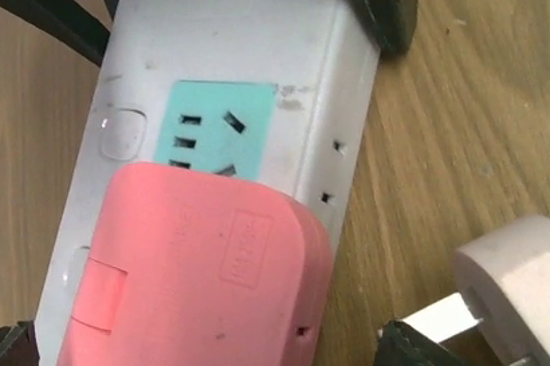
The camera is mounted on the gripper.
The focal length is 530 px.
Which edge of the photo, left or right, is the pink folding adapter @ [184, 365] nearer to? Answer: Left
Reading the picture upward from its lower edge, which comes last, the pink folding adapter @ [184, 365] or the white plastic power strip @ [247, 8]? Answer: The white plastic power strip
If you pan a magnifier upward starting at the photo's bottom edge, which of the white plastic power strip @ [247, 8] or the pink folding adapter @ [184, 365] does it pass over first? Answer: The pink folding adapter
Would a person facing the camera need to reach to their right to get the pink folding adapter @ [184, 365]? Answer: Yes
